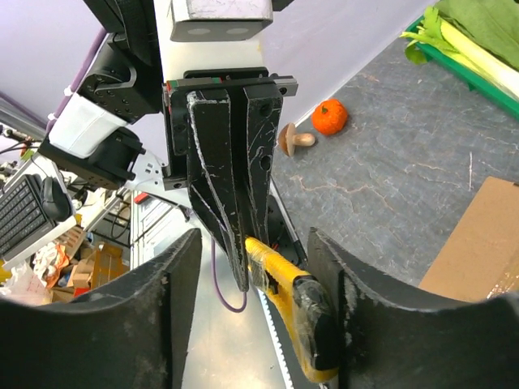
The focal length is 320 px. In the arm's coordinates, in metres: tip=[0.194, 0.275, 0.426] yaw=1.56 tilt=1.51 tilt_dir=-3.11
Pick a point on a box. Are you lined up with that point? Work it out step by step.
Box: pixel (474, 267)
Where the gripper would land if lowered vertically: (450, 347)
Error right in the image ≈ 0.065 m
Error up in the image ≈ 0.077 m
Image right, in the arm's axes = (cos(yaw), sin(yaw)) = (cos(1.56), sin(1.56)) = (0.011, 1.000)
Image up, in the arm's axes = (-sin(yaw), cos(yaw)) = (-1.000, 0.011)
Move = error right × image right + error up × image up = 0.065 × (0.011, 1.000) + 0.077 × (-1.000, 0.011) = (-0.076, 0.066) m
New position = tip + move = (0.194, 0.275) + (-0.076, 0.066) = (0.118, 0.341) m
Length of the move = √((-0.076)² + 0.066²) = 0.101 m
Lined up (within 0.02 m)? 0.101 ≥ 0.02, so no
